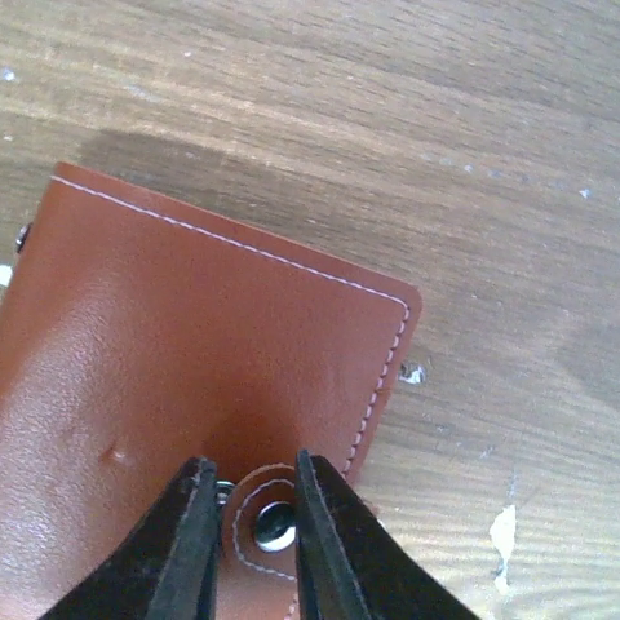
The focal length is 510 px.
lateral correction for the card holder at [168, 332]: Left
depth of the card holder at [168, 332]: 9 cm
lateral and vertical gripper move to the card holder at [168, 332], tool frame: Left: 2 cm, up: 3 cm
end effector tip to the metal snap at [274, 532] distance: 1 cm
